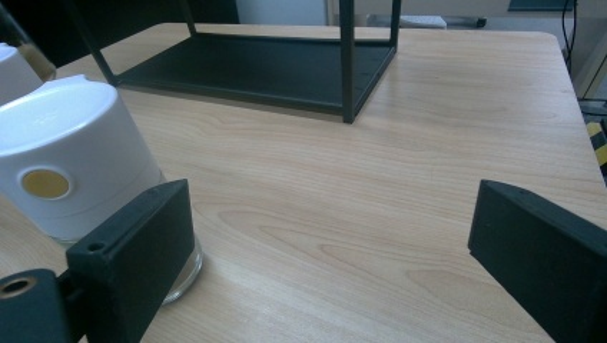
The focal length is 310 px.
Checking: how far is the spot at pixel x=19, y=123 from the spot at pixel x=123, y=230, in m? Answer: 0.105
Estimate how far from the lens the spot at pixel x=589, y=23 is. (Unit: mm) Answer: 1193
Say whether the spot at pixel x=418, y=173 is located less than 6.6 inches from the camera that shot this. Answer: Nope.
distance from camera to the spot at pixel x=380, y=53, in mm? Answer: 435
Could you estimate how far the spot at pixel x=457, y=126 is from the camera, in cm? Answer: 31.3
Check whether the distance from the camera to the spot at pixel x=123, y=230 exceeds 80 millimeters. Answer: Nope.
